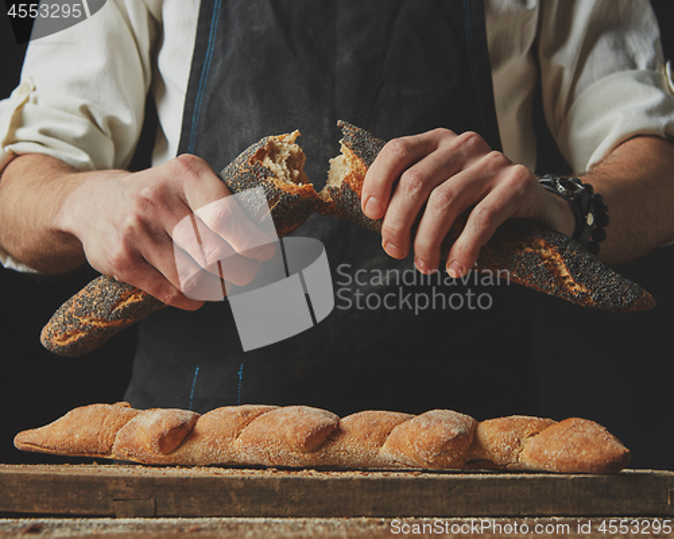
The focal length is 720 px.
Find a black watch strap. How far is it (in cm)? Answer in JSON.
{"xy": [581, 209], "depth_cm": 51.7}
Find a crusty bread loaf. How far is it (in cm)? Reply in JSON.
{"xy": [328, 441], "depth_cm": 46.7}
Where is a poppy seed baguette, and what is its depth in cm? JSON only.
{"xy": [344, 202], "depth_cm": 48.0}
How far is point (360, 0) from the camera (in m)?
0.645
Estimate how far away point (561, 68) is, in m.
0.678
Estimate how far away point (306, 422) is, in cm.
46.3
